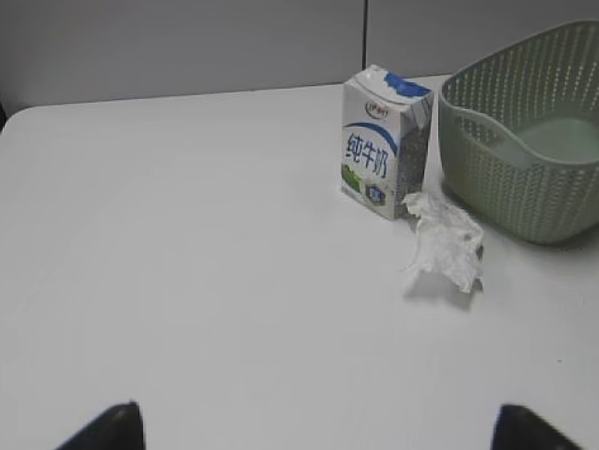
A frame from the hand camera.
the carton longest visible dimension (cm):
11.4
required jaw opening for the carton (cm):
7.2
